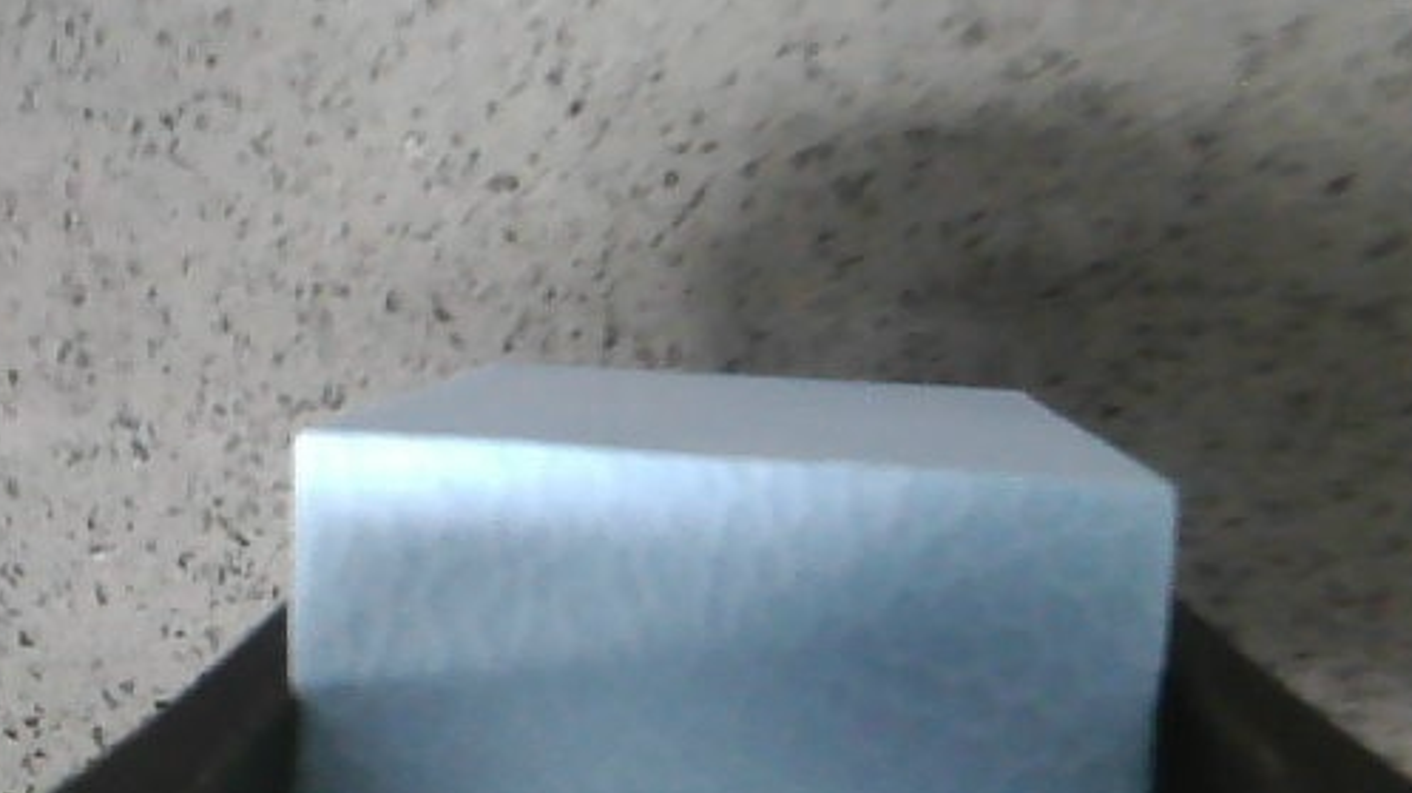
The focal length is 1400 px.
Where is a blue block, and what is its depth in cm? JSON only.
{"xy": [711, 683], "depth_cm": 9.4}
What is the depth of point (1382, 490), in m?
0.178
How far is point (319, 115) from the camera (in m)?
0.202
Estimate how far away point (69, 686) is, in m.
0.209
